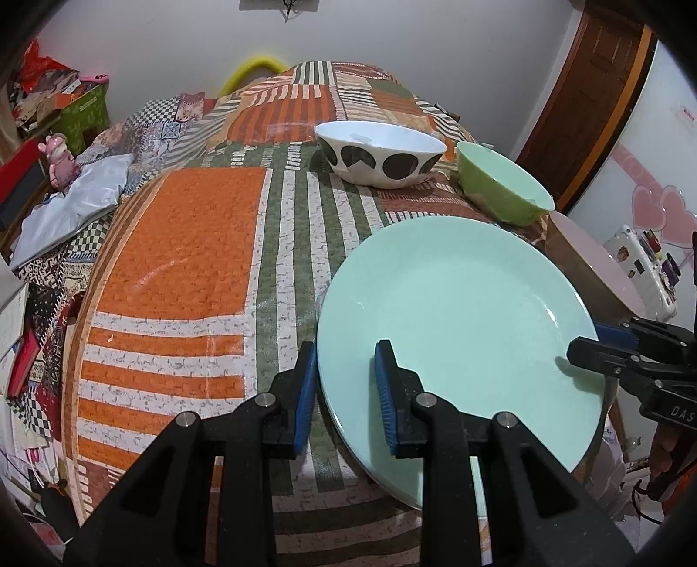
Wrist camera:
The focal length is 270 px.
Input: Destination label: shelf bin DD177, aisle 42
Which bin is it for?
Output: It is for bin DD177.
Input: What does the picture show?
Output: A black gripper with blue tips reaches towards a large round plate on a striped cloth, with several bowls behind it and another gripper at the right.
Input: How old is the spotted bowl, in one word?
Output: Unknown
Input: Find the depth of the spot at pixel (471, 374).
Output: 124 mm
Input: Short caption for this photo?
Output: Gripper beside dishes on patterned cloth
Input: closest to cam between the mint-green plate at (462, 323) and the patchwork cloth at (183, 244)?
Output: the mint-green plate
